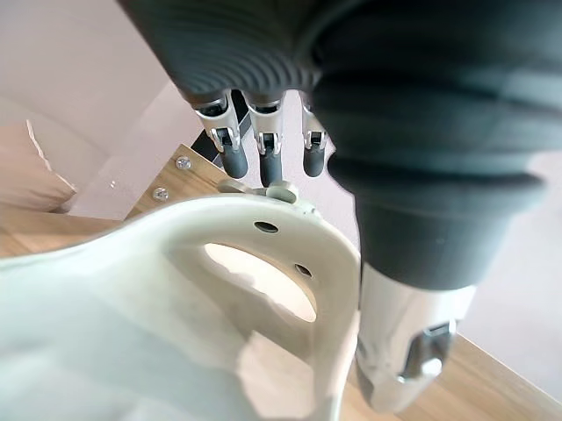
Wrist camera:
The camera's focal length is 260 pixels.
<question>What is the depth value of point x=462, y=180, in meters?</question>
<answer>0.050 m.</answer>
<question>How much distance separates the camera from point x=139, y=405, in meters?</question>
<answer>0.077 m.</answer>
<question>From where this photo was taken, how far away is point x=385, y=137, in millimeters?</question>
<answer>51 mm.</answer>
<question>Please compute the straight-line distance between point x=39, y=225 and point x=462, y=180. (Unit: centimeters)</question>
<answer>15.9 cm.</answer>
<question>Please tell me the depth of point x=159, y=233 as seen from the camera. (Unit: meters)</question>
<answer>0.126 m.</answer>
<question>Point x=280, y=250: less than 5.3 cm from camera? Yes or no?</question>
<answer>No.</answer>
